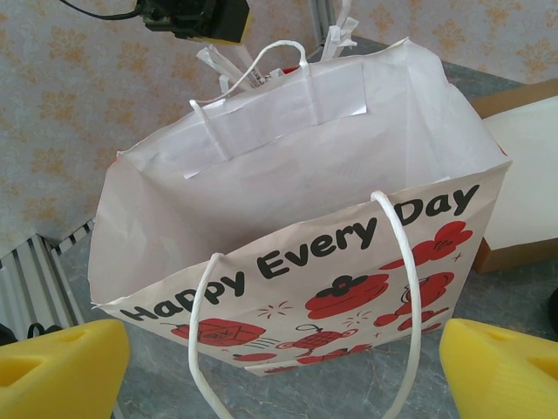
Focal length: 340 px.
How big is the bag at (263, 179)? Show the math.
True size ≈ 23.3 cm
Opposite edges: (151, 136), (471, 261)
Size in the image = √((471 − 151)² + (261 − 136)²) = 344 px
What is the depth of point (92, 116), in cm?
57.0
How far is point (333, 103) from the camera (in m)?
0.25
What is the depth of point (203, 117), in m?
0.23
